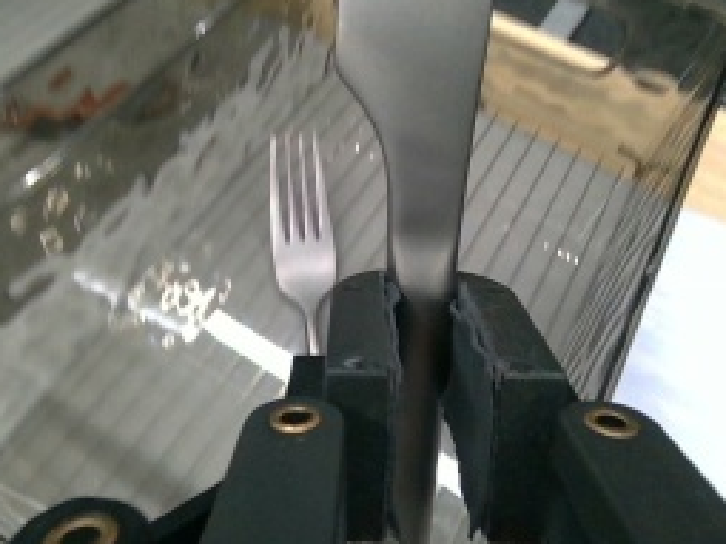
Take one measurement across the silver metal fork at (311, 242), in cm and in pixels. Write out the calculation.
Physical span: about 2.5 cm
Edges: (271, 242), (334, 242)
Apparent span = 334 - 271 = 63 px
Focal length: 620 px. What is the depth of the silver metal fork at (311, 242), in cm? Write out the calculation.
Depth = focal length * physical span / apparent span = 620 * 2.5 / 63 = 24.6 cm
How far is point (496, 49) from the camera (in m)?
0.27
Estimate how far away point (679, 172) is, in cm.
18.0
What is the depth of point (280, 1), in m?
0.23
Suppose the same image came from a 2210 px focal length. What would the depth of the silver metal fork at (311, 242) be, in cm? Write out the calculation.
Depth = focal length * physical span / apparent span = 2210 * 2.5 / 63 = 87.7 cm
